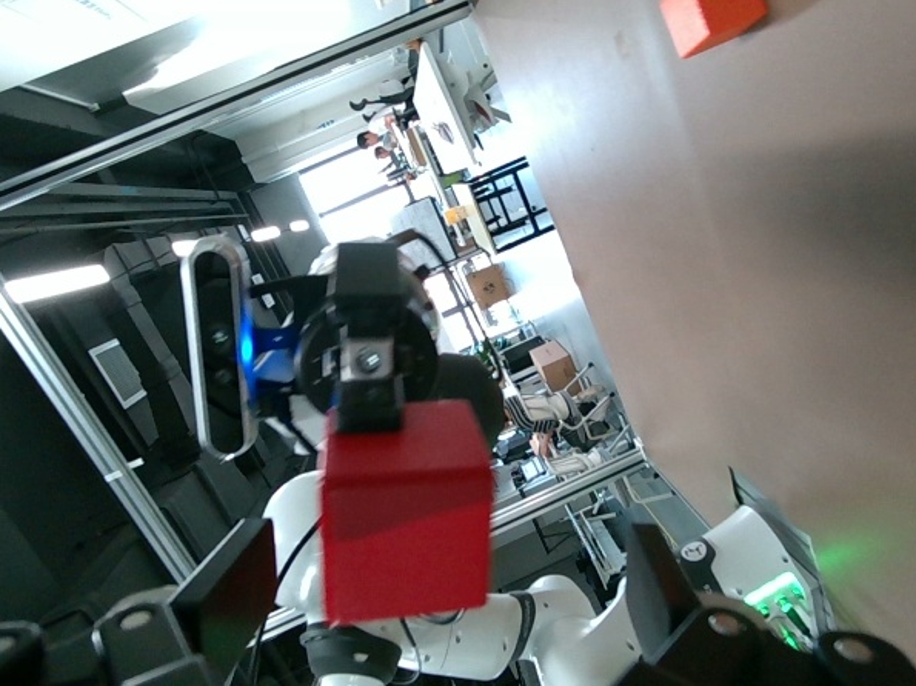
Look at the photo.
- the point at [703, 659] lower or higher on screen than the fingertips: lower
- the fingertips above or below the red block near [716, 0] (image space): below
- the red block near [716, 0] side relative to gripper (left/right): right
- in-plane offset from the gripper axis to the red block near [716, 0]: right 17.2 cm, up 25.7 cm
